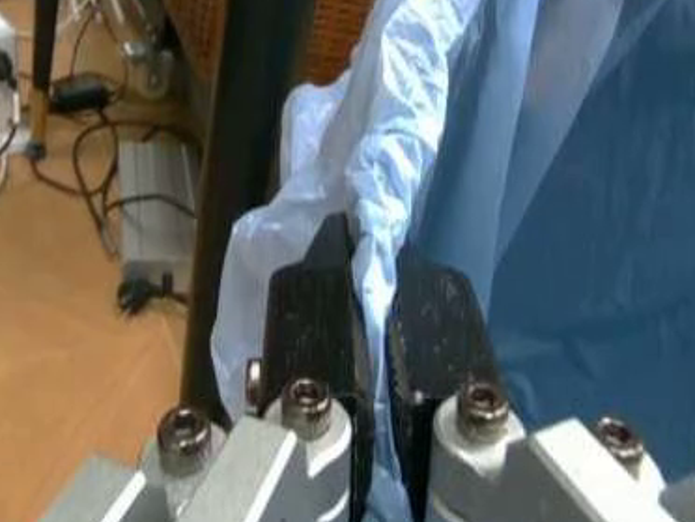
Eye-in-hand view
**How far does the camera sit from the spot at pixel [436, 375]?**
Its depth is about 3.6 inches.

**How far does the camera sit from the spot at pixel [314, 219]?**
Its depth is about 5.1 inches.

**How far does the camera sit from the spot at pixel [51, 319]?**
Its depth is about 30.4 inches.

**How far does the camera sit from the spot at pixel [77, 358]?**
Its depth is about 29.1 inches.

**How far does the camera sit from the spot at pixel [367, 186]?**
Its depth is about 4.0 inches.

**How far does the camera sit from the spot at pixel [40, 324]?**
Its depth is about 29.9 inches.

